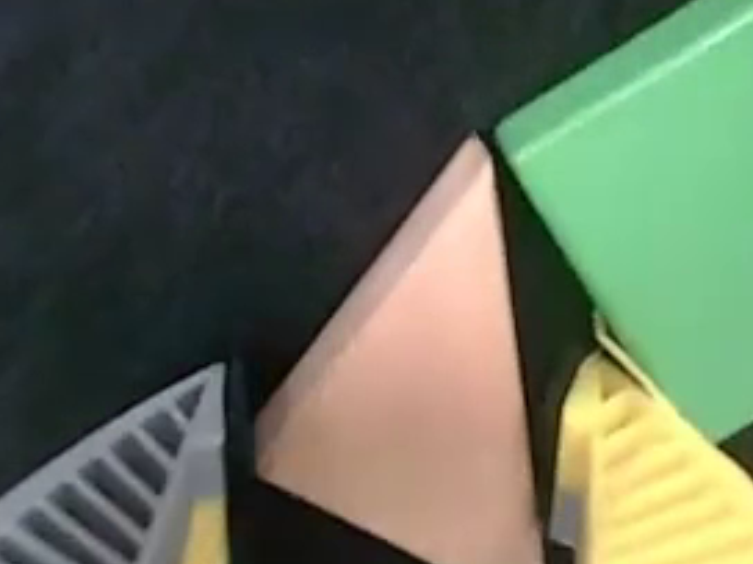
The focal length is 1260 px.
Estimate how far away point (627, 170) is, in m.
0.108
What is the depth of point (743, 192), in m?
0.110
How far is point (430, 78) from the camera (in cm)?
11.1
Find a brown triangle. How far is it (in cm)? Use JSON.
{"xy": [394, 424], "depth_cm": 12.2}
